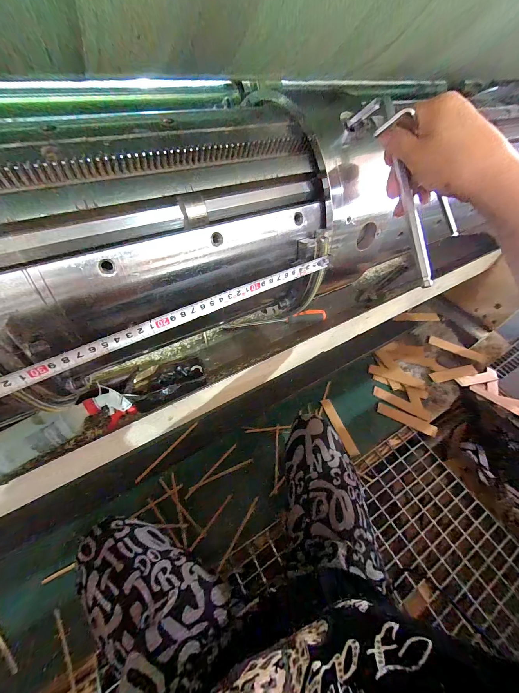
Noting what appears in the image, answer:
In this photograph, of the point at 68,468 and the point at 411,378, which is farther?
the point at 411,378

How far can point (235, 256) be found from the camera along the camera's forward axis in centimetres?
27.3

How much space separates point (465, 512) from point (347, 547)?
57.3 cm

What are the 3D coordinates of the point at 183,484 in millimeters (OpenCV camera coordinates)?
(-239, 433, 831)

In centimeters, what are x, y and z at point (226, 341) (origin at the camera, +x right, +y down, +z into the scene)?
(-8.3, -1.4, 65.1)

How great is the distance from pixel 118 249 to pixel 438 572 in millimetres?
1047

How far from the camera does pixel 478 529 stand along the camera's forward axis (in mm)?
779

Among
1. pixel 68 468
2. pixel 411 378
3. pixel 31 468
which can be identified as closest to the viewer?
pixel 31 468

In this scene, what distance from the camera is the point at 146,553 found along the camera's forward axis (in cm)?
49.2

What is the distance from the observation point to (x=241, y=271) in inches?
11.21

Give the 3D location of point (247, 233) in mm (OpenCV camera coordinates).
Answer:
(-12, -117, 269)

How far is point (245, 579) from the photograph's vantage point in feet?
2.269

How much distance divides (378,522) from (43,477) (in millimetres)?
854

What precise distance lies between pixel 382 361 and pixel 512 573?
0.692 meters

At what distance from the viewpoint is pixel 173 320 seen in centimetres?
24.4

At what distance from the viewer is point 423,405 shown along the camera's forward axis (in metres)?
1.016

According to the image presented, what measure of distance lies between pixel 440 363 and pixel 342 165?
1.071 meters

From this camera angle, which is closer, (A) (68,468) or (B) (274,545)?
(A) (68,468)

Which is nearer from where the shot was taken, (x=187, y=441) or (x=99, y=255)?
(x=99, y=255)

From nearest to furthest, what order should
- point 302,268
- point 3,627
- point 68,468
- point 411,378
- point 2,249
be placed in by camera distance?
point 2,249 → point 302,268 → point 68,468 → point 3,627 → point 411,378

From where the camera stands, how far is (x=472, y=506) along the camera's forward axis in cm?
80.8

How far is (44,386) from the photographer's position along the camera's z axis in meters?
0.246

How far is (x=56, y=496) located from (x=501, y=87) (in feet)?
4.736
